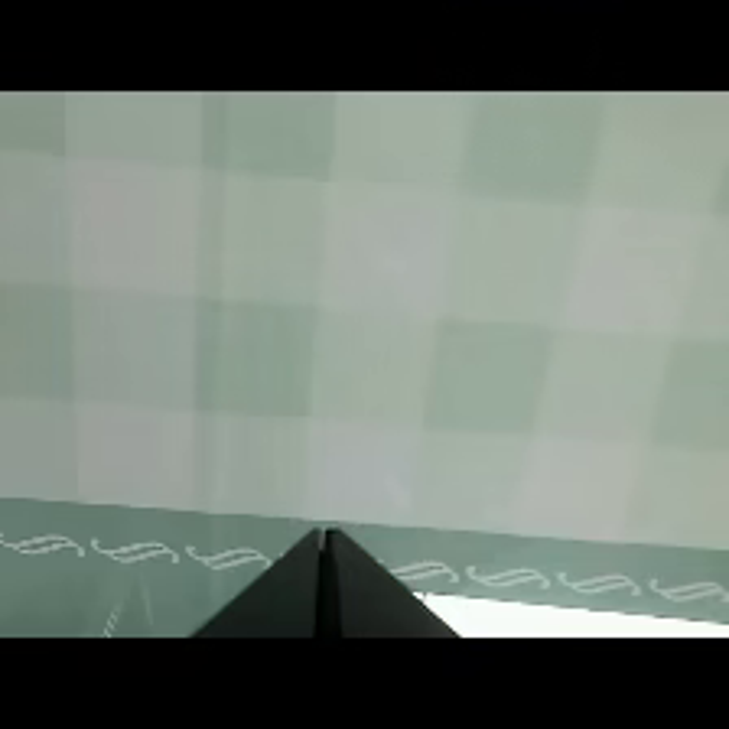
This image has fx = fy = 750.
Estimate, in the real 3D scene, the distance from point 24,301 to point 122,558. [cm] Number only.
11.0
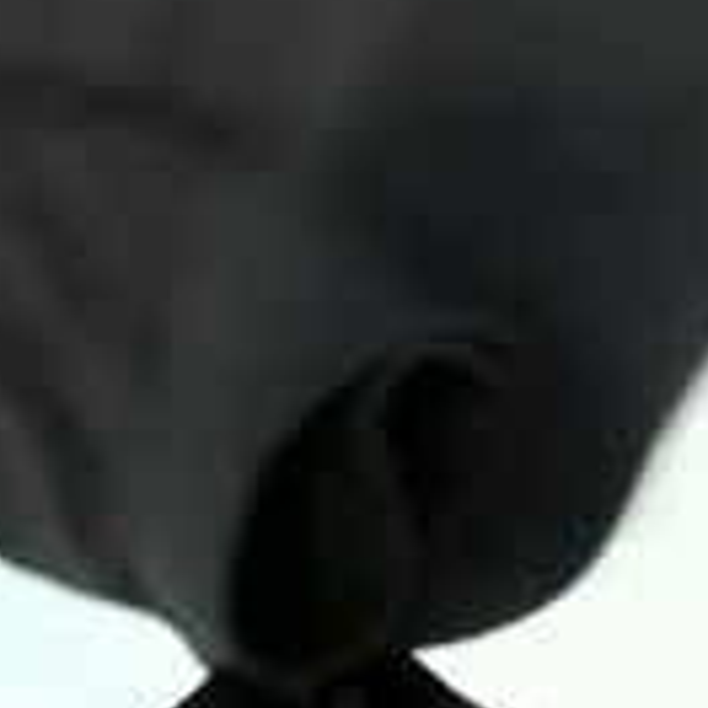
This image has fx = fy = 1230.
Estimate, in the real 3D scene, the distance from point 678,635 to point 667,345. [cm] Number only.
6.2
